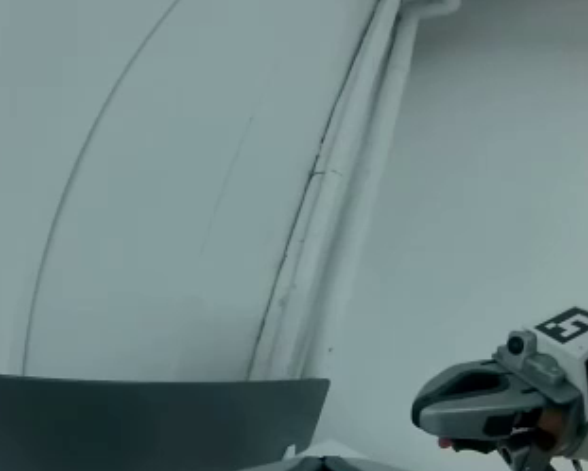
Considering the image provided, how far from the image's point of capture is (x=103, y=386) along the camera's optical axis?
0.310 meters

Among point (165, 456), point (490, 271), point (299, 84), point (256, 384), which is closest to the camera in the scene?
point (165, 456)

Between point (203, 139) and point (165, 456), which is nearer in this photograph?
point (165, 456)

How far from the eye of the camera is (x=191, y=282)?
56.4 cm

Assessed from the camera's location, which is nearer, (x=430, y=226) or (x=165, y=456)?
(x=165, y=456)

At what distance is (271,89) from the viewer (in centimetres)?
70.8

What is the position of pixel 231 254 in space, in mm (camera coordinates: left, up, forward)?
(139, -39, 643)

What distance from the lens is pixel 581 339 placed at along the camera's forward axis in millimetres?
151

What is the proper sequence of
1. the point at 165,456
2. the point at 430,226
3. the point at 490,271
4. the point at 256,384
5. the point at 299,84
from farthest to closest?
1. the point at 430,226
2. the point at 490,271
3. the point at 299,84
4. the point at 256,384
5. the point at 165,456

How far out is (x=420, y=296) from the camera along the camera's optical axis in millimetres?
955

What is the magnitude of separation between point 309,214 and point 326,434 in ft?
2.606

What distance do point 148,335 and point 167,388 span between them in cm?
13.7

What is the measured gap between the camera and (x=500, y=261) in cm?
86.6

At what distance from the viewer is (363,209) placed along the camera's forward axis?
94.8 cm

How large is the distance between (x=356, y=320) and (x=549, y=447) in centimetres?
90.5

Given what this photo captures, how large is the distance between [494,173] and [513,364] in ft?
3.509

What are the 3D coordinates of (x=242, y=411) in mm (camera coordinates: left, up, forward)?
(112, -348, 500)

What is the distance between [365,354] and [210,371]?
0.599m

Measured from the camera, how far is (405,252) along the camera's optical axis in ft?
3.451

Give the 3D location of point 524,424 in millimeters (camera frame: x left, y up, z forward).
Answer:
(-184, -137, 149)

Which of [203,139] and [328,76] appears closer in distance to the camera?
[203,139]

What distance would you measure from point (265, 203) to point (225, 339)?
340 mm

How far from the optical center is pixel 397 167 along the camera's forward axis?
4.033 feet
